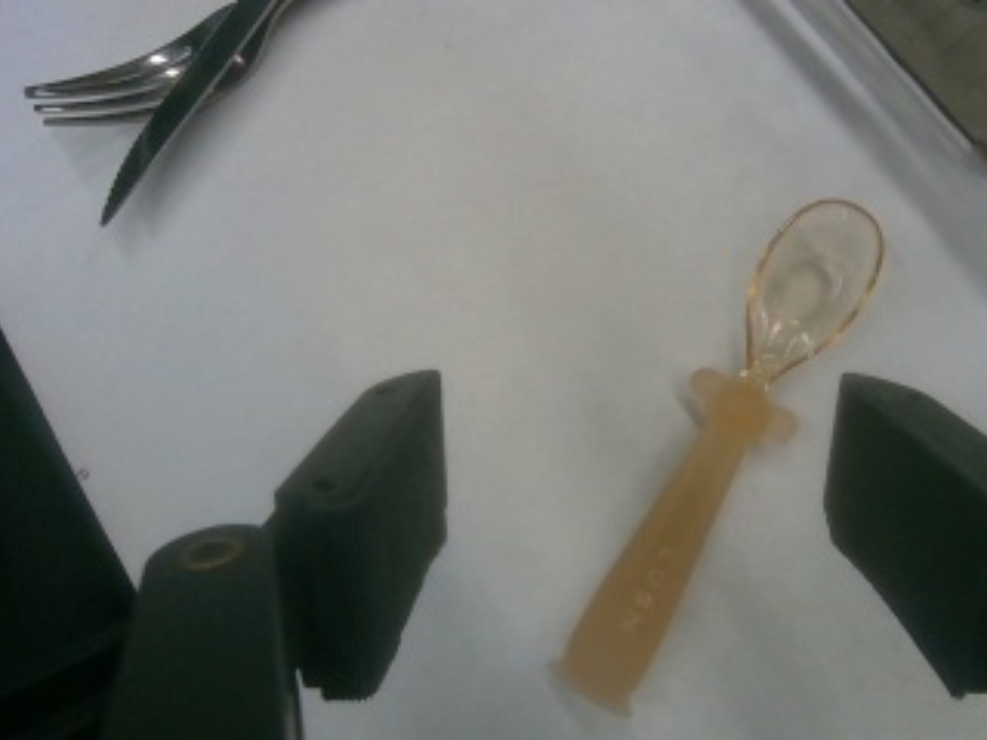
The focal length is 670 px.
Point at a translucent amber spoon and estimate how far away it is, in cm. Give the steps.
Pixel: (818, 266)
Opposite edges: (578, 688), (856, 208)
Apparent size = sqrt((856 - 578)^2 + (688 - 208)^2) = 555 px
Real size ≈ 13.8 cm
Depth = focal length * real size / apparent size = 670 * 13.8 / 555 = 16.7 cm
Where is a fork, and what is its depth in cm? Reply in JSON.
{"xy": [112, 97], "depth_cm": 18.5}
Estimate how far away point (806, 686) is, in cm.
15.6
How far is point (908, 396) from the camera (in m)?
0.090
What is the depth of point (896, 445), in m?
0.084
